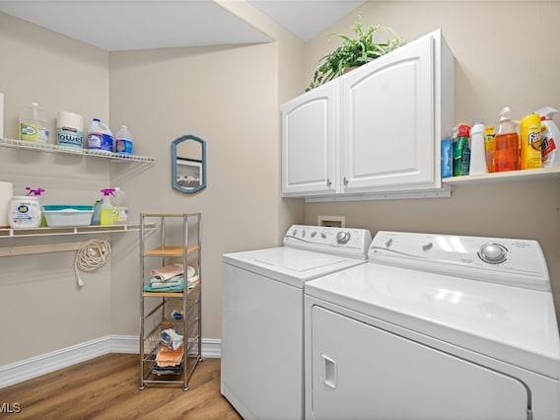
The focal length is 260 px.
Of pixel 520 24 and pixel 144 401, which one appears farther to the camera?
pixel 144 401

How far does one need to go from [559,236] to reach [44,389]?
2.95m

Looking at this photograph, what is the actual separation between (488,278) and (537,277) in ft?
0.48

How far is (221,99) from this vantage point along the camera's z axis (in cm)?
209

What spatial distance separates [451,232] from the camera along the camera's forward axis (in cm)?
147

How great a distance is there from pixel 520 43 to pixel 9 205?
286 centimetres

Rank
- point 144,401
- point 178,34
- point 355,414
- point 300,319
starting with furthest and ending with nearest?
point 178,34 > point 144,401 > point 300,319 > point 355,414

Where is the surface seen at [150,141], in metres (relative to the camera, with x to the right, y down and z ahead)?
(-1.09, -0.57, 2.11)

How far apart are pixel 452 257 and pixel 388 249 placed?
0.29 metres

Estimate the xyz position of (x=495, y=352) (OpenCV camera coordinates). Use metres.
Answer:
(0.52, 0.35, 0.66)

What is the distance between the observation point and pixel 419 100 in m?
1.30

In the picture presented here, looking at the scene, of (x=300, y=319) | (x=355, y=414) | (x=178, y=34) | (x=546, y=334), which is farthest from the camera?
(x=178, y=34)

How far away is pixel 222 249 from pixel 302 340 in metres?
1.16

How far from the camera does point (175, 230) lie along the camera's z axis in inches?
83.2

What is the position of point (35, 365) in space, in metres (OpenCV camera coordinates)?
(-1.72, 1.09, 1.74)

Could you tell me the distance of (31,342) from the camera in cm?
173

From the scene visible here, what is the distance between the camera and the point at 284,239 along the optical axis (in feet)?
6.64

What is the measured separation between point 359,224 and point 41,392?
2.36 metres

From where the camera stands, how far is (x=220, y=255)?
2092 mm

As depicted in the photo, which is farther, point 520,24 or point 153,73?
point 153,73

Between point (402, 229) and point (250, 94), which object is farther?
point (250, 94)

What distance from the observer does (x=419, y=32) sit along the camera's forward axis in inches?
63.7

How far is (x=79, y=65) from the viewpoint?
1953 millimetres
